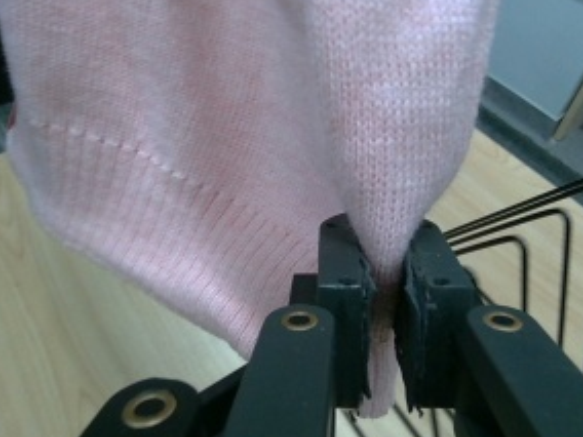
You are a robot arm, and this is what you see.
I want to know how far point (x=161, y=37) is from the camera. Reply in plain English.

The distance between the lens and point (x=161, y=37) is 5.4 inches.

What's the camera's distance to point (x=386, y=202)? Reply in plain English.

Point (x=386, y=202) has a depth from the camera of 3.3 inches.

Length of the straight line joining point (x=403, y=216) and point (x=518, y=142)? Reply in plain English.

Going straight from point (x=403, y=216) to point (x=518, y=142) covers 58.7 inches.

What is the distance between the camera and point (x=226, y=399)? Reply in plain English.

The distance from the camera to point (x=226, y=399) comes out to 2.6 inches.

